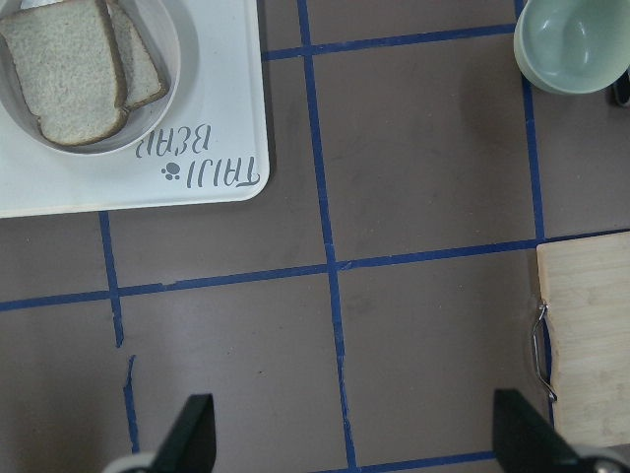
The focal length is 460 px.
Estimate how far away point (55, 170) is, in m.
0.507
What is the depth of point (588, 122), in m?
0.511
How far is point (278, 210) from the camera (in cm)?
51.3
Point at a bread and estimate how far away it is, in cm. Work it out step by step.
Location: (62, 43)
Endpoints: (20, 86), (120, 60)
Size in pixels = sqrt((120 - 20)**2 + (86 - 60)**2) = 103 px
True size ~ 10.8 cm
Distance = focal length * true size / size in pixels = 460 * 10.8 / 103 = 48.2 cm
